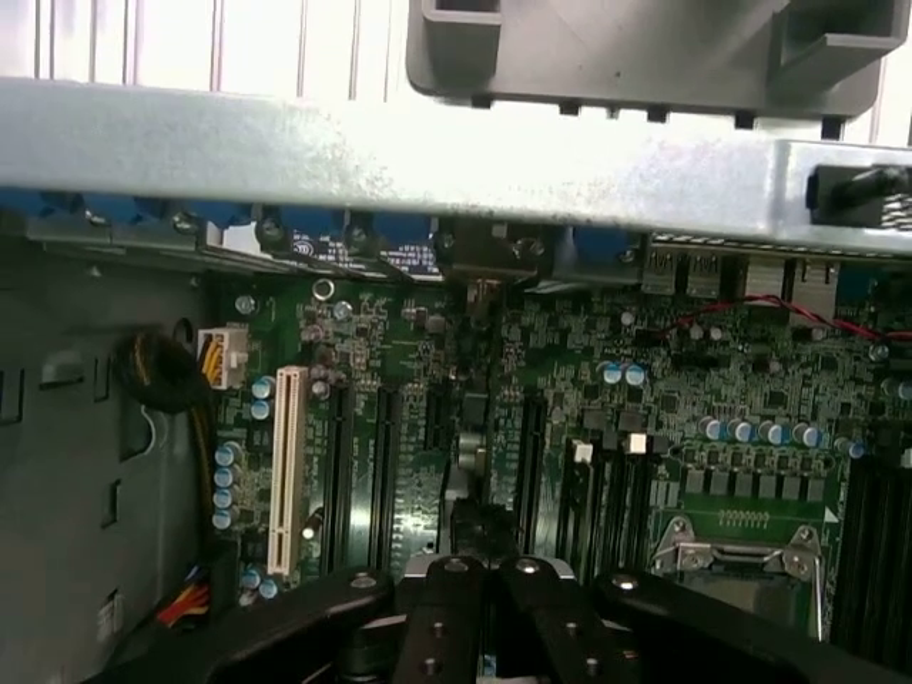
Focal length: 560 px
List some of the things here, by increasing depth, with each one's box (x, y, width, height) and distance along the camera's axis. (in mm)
1. gray plastic part: [0, 238, 202, 446], 176 mm
2. black cable bundle: [113, 332, 98, 83], 182 mm
3. red wire: [157, 586, 51, 40], 219 mm
4. green computer motherboard: [218, 278, 691, 356], 240 mm
5. gray plastic part: [406, 0, 506, 117], 245 mm

